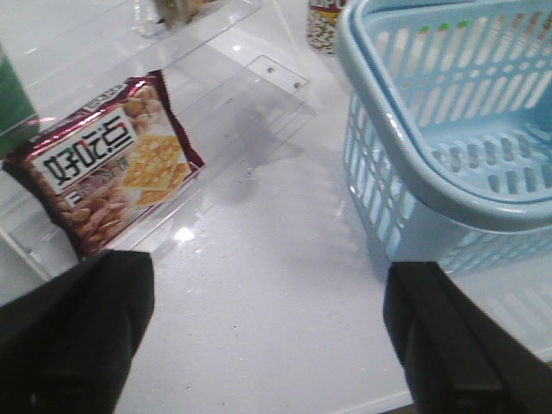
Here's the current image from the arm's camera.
> Now find how far the surface at [195, 87] is from the maroon cracker bag @ [108, 165].
about 22.6 centimetres
> dist the dark-and-pale spotted packet @ [327, 24] to the surface at [256, 126]?
about 17.1 centimetres
> How far do you reckon the surface at [313, 124] is from the surface at [472, 368]?
about 45.7 centimetres
> depth check: the maroon cracker bag @ [108, 165] vs the dark-and-pale spotted packet @ [327, 24], which is farther
the dark-and-pale spotted packet
